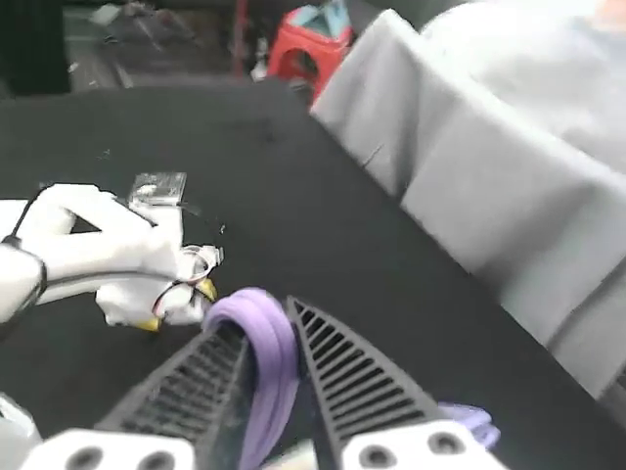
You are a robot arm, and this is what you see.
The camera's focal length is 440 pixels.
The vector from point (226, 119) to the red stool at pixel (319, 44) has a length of 109.5 centimetres.
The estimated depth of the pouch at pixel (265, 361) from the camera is 11.3 centimetres.
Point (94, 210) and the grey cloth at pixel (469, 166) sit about 43.9 centimetres from each other.
